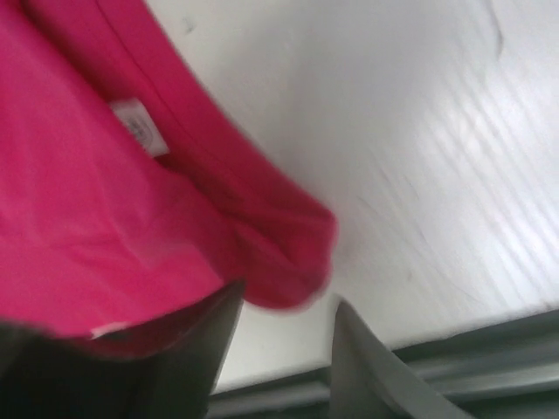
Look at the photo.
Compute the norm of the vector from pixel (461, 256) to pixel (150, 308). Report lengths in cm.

17 cm.

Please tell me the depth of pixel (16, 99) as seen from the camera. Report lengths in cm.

13 cm.

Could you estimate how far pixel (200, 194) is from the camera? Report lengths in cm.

15 cm.

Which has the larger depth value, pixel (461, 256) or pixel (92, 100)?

Pixel (461, 256).

